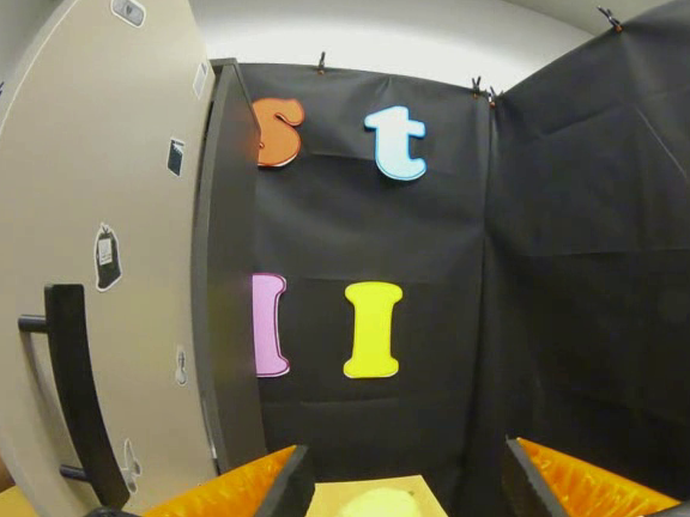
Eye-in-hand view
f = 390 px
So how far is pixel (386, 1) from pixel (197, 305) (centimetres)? Looks like 149 centimetres.
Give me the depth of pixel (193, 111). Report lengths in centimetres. It's roughly 39 centimetres from the lens.
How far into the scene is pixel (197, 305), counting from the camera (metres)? Looks like 0.41 metres.
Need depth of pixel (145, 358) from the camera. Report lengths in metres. Looks like 0.29 metres.
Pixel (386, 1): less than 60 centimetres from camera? No.
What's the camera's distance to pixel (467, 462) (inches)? The camera is 39 inches from pixel (467, 462).
